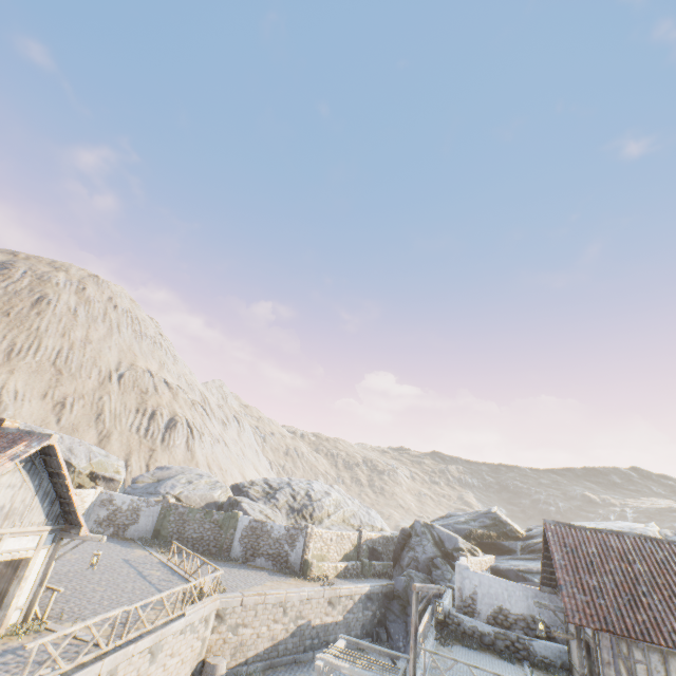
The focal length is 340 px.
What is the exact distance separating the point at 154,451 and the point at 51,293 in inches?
1751

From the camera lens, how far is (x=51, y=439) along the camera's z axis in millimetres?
11086

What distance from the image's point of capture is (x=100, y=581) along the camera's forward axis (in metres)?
16.9

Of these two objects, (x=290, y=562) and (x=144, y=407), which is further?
(x=144, y=407)

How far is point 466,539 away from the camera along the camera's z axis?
3097 cm

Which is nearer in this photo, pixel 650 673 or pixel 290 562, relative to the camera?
pixel 650 673

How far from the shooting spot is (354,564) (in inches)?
1059

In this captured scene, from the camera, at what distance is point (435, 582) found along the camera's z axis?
2455 centimetres

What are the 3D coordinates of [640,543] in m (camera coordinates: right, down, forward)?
(12.29, 8.34, 13.73)

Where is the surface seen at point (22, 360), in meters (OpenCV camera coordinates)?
(-48.62, 3.50, 52.12)

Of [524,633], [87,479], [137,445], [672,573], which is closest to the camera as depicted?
[672,573]

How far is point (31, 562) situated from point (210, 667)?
9.58 metres

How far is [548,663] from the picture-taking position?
600 inches

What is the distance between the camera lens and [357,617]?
23031 mm

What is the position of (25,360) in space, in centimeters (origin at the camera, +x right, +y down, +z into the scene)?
(-4845, 353, 5247)

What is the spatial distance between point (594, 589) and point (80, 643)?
17.9m

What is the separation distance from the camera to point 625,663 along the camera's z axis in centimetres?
1075

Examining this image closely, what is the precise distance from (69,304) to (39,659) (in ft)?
257

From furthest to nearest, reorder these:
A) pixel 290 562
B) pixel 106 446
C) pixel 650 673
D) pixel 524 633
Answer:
pixel 106 446 → pixel 290 562 → pixel 524 633 → pixel 650 673

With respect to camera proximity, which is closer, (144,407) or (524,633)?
(524,633)

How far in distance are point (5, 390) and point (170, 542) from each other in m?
37.5

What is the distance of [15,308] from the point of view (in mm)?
60125

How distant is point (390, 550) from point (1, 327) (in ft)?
221
